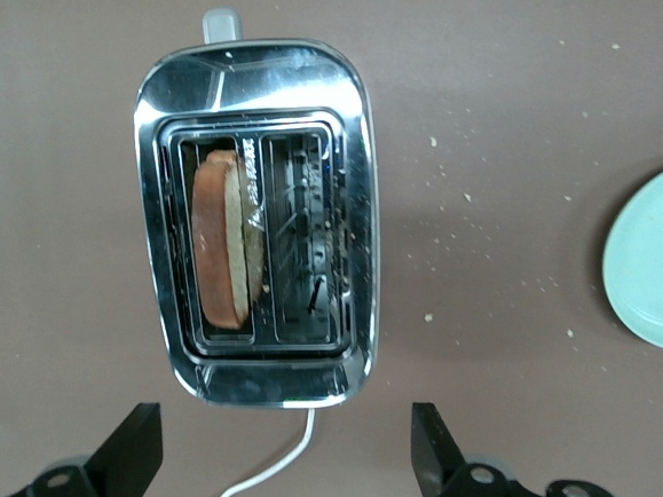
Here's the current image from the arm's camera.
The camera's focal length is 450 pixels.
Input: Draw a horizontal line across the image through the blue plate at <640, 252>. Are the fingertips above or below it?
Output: The fingertips appear below the blue plate at <640, 252> in the image.
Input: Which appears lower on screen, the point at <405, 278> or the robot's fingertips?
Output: The robot's fingertips are lower in the frame.
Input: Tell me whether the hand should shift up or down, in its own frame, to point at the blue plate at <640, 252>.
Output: In the tool frame, pointing straight at the blue plate at <640, 252> requires the gripper to move up.
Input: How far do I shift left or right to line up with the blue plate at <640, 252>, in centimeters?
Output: Centering the tool tip on the blue plate at <640, 252> calls for a sideways translation of 33.5 centimeters right.
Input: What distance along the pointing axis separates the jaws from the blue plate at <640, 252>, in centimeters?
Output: The forward distance from the fingertips along the tool axis to the blue plate at <640, 252> is 27.9 centimeters.
